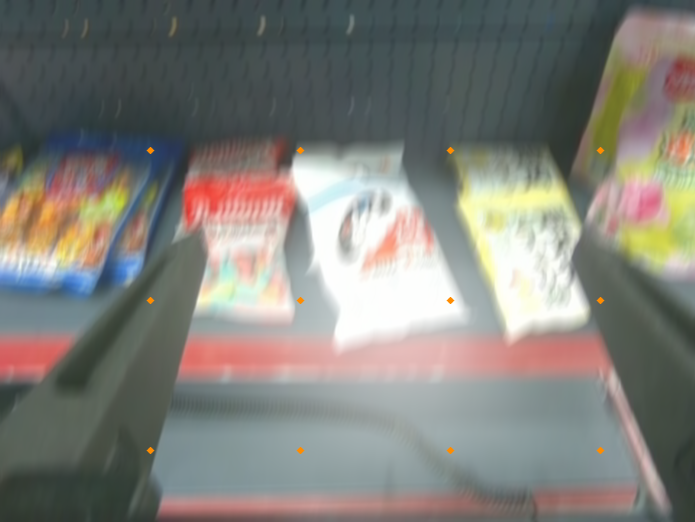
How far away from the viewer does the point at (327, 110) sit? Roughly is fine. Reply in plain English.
It's about 58 cm away.
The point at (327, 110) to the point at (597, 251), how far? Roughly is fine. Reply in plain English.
It's about 51 cm.
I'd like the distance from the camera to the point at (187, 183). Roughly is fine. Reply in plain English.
About 54 cm from the camera.
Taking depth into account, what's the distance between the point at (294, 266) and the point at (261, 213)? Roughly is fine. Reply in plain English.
I'd say 7 cm.
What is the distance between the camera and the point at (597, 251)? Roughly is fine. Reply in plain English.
Its depth is about 11 cm.
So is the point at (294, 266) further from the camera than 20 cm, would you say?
yes
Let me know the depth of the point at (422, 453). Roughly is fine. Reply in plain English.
Maybe 72 cm.
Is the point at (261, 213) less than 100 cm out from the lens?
yes
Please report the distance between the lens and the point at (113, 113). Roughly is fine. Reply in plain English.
Its depth is about 59 cm.
